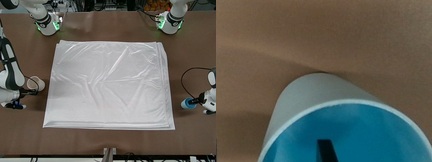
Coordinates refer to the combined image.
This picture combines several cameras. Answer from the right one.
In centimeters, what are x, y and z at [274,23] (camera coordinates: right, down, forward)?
(-3.1, -3.6, 18.9)

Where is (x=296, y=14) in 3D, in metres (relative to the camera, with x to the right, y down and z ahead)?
(-0.017, -0.042, 0.189)

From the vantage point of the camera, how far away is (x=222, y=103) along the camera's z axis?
7.75 inches

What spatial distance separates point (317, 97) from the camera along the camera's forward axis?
5.15 inches

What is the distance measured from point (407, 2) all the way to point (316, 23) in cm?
6.0

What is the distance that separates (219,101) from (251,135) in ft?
0.103

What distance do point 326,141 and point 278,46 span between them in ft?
0.224

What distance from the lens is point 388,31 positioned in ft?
0.664

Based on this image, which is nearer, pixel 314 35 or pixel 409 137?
pixel 409 137

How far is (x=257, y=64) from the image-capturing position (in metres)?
0.194

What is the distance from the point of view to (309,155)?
0.206 m

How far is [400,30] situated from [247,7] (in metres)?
0.100

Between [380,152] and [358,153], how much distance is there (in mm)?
21

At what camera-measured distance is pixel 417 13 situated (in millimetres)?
202

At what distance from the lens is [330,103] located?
12.1 centimetres

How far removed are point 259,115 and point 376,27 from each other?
96 mm

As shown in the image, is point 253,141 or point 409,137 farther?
point 253,141

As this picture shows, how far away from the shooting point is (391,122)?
164 millimetres

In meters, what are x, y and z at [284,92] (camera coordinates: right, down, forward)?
(-0.024, 0.007, 0.188)

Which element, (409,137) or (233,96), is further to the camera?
(233,96)

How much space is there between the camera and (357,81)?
0.208 meters
